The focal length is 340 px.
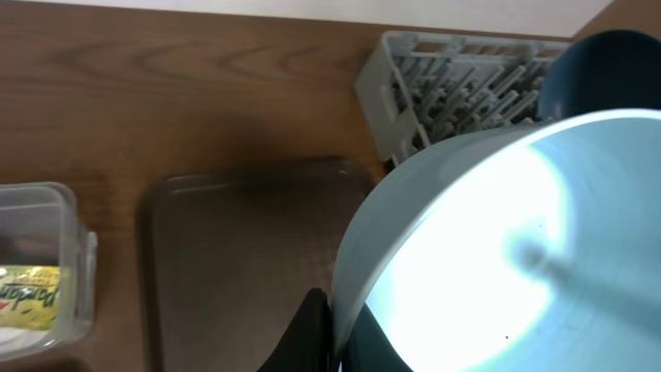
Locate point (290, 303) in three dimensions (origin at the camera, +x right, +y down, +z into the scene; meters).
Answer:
(-0.049, 0.135, 0.387)

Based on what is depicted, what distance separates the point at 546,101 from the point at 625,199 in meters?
0.51

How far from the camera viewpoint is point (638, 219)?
0.12 m

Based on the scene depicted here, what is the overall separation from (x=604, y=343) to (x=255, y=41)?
0.56 m

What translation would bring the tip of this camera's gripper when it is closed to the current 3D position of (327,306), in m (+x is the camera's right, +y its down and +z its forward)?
(0.000, -0.003, -0.009)

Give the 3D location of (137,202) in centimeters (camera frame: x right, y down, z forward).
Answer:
(-22.5, 1.8, 38.3)

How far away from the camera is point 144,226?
1.223 feet

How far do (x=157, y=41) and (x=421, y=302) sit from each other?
52.2 cm

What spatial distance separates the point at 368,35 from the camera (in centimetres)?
62.7

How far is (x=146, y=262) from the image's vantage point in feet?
1.18

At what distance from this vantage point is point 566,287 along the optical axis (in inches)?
4.95

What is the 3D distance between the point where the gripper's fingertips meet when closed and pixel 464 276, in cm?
6.3

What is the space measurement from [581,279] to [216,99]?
46.0 cm

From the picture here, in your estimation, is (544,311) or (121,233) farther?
(121,233)

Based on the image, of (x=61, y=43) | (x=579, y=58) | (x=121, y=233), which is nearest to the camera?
(x=121, y=233)

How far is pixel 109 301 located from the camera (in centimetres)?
33.6

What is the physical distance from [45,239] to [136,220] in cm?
8.1

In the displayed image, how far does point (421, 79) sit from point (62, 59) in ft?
1.72

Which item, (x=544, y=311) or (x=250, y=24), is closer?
(x=544, y=311)

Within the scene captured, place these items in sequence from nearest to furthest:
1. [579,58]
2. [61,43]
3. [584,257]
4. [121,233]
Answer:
[584,257], [121,233], [61,43], [579,58]

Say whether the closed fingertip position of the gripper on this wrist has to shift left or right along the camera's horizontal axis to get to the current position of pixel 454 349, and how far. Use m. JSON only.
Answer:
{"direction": "right", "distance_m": 0.050}

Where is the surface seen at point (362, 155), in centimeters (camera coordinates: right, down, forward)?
(4.3, -4.7, 50.7)

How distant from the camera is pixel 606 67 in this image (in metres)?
0.47

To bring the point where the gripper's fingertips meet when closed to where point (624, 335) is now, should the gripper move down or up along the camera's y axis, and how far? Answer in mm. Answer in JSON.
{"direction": "down", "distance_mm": 17}

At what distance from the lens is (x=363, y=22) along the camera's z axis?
63.6 cm

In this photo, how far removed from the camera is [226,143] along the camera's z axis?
0.45 m

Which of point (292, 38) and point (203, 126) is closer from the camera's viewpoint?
point (203, 126)
